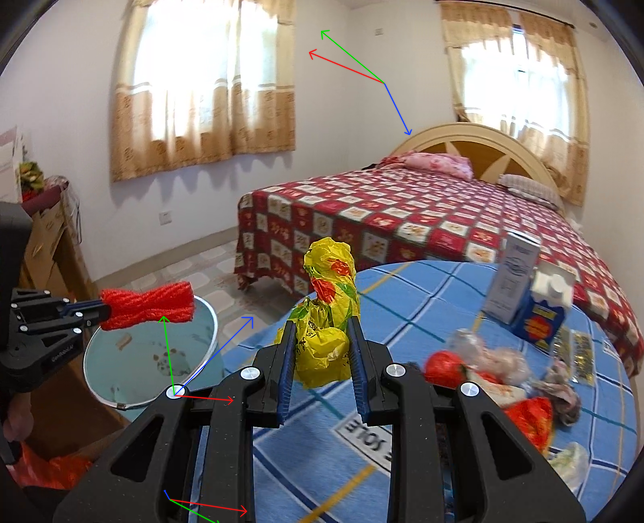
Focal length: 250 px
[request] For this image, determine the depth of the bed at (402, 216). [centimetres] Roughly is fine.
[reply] 70 centimeters
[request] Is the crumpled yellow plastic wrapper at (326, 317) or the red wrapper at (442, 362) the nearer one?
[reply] the crumpled yellow plastic wrapper
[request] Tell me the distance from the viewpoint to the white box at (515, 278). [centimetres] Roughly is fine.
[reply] 26 centimeters
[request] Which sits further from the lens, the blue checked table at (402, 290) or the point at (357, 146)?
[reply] the point at (357, 146)
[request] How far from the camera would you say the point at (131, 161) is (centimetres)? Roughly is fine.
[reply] 110 centimeters
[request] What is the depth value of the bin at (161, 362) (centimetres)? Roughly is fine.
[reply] 38 centimeters
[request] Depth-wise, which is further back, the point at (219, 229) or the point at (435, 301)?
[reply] the point at (219, 229)
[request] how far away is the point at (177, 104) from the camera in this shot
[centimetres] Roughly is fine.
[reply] 116 centimeters
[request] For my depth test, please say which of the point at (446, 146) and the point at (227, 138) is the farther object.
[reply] the point at (446, 146)
